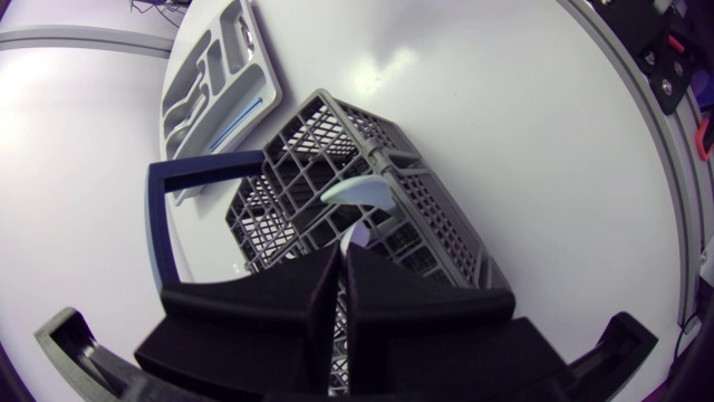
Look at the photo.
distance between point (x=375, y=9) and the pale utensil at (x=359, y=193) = 9.9 in
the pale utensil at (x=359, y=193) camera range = 4.2 in
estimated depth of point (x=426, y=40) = 8.7 in
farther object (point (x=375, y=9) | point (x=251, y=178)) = point (x=375, y=9)
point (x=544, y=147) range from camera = 6.7 in
